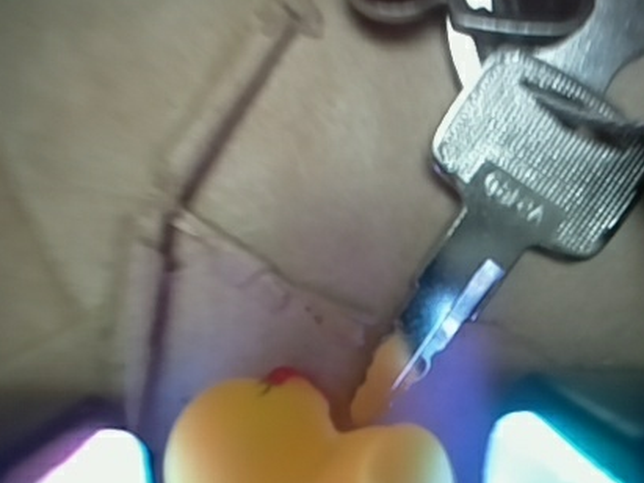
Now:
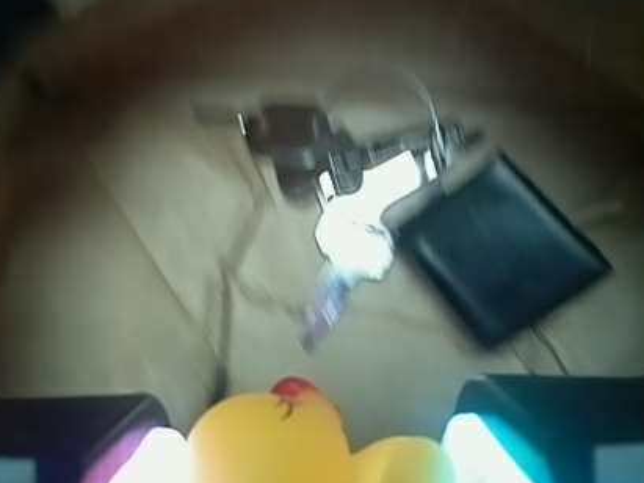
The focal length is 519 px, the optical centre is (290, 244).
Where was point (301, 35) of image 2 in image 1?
out of view
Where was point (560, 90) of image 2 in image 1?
out of view
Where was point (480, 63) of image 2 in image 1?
out of view
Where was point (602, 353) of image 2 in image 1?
out of view
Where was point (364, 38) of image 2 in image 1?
out of view
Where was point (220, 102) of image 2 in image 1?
out of view
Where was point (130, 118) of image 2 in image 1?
out of view
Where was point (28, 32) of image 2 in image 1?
out of view
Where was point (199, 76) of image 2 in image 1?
out of view
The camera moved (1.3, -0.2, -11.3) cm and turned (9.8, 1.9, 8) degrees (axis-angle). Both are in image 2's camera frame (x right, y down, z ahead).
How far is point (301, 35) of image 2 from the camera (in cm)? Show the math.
In image 1: out of view, so can't triangulate
Estimated depth ≈ 18.5 cm
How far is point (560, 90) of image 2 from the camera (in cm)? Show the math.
In image 1: out of view, so can't triangulate
Estimated depth ≈ 17.6 cm
